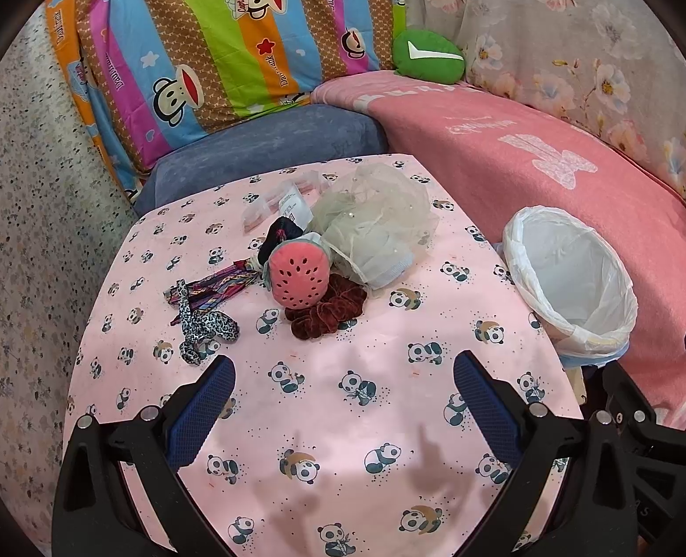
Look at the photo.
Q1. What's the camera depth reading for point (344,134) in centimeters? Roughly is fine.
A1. Around 74 centimetres

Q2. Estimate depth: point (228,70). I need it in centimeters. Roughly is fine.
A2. Around 68 centimetres

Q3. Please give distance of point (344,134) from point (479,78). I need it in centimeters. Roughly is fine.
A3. Around 81 centimetres

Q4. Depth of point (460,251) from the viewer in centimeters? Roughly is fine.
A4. Around 34 centimetres

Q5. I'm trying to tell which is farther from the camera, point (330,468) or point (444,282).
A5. Point (444,282)

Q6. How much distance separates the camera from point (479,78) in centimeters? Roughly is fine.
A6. Around 89 centimetres

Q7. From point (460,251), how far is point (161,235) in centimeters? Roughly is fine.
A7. Around 53 centimetres

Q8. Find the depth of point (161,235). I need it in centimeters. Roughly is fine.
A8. Around 44 centimetres

